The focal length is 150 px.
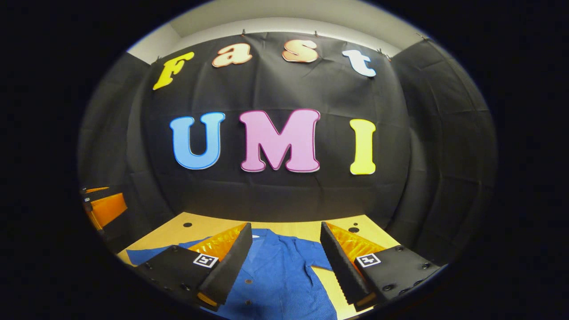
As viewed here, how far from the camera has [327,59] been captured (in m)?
0.20

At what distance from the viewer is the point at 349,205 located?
9.34 inches

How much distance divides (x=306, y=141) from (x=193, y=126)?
0.19m

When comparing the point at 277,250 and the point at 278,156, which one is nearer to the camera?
the point at 277,250

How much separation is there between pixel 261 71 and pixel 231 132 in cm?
13.1

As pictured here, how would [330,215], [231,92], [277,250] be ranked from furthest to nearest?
[330,215] → [231,92] → [277,250]

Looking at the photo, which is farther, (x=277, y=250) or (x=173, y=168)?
(x=173, y=168)

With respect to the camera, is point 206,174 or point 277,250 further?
point 206,174

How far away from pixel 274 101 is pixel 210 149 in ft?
0.44

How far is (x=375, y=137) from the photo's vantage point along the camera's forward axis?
0.22 meters

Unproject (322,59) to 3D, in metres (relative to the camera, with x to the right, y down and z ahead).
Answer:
(0.071, -0.229, 0.200)

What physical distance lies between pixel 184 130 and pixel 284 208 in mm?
236

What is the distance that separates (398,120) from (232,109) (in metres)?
0.33

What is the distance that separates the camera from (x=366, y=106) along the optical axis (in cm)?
21.3

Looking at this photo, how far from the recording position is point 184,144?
0.664 feet

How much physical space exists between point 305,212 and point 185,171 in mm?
230

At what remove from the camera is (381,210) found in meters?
0.25

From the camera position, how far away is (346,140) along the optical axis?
0.710 ft

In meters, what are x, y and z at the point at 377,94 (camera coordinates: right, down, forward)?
(0.186, -0.158, 0.213)

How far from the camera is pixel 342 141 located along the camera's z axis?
0.708 ft

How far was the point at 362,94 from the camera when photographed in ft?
0.69

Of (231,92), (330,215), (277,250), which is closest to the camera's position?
(277,250)

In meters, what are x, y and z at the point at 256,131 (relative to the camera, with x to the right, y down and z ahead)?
(-0.043, -0.054, 0.203)
